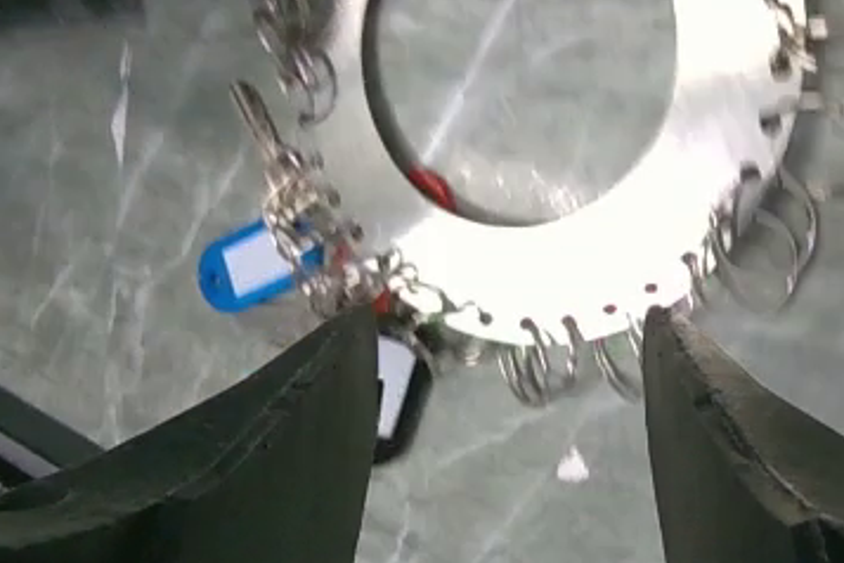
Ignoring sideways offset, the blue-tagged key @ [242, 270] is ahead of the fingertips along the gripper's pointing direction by 0.080 m.
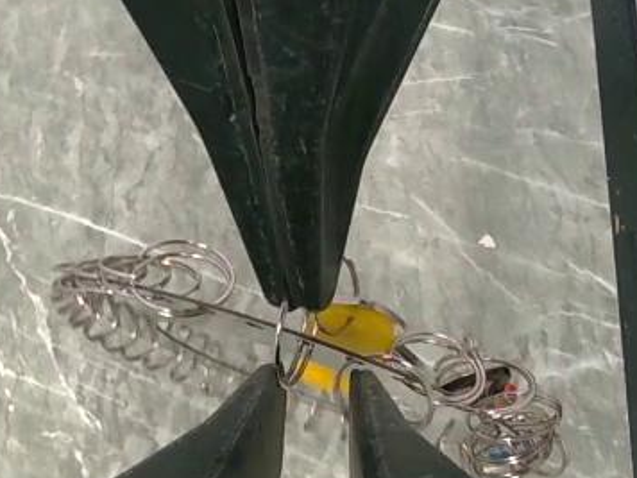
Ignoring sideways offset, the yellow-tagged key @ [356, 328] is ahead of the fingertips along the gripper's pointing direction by 0.020 m.
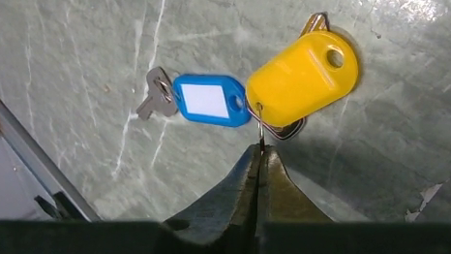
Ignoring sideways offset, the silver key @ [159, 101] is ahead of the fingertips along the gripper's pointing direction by 0.047 m.
